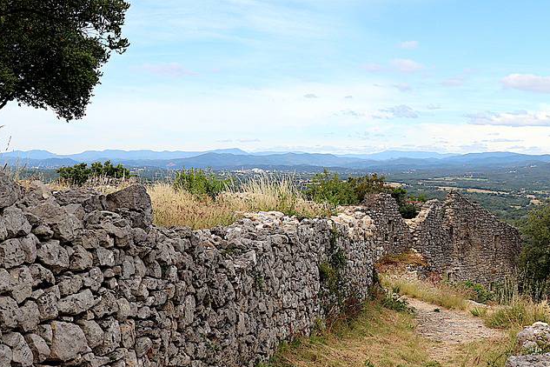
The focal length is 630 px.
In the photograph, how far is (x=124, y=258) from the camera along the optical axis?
24.5 ft

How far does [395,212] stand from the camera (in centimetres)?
2852

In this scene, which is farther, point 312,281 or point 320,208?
point 320,208

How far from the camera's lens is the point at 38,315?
6183mm

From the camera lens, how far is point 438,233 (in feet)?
99.3

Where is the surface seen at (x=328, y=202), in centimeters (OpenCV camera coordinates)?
(154, 52, 1746)

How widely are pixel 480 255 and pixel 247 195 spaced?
22.5 meters

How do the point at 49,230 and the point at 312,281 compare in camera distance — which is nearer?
the point at 49,230

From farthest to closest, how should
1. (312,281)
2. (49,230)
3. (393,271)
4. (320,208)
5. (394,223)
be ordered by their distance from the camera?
1. (394,223)
2. (393,271)
3. (320,208)
4. (312,281)
5. (49,230)

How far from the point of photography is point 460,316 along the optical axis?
17.3 meters

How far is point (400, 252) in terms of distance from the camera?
91.8ft

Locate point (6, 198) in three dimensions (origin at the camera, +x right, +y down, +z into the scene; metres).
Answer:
(-2.32, 0.13, 5.94)

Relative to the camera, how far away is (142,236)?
304 inches

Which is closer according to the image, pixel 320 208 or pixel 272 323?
pixel 272 323

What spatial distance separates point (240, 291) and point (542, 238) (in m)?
27.0

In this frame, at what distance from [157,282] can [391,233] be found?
20963mm

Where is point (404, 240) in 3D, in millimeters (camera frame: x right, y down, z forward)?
(5983, 2620, 28448)

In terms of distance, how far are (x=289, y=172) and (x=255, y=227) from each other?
6836mm

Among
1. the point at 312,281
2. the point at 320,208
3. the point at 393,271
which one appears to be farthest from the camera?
the point at 393,271

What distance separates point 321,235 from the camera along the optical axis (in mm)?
13864

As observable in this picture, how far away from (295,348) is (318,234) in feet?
9.85

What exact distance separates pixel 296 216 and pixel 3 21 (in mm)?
9297

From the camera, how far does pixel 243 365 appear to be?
379 inches
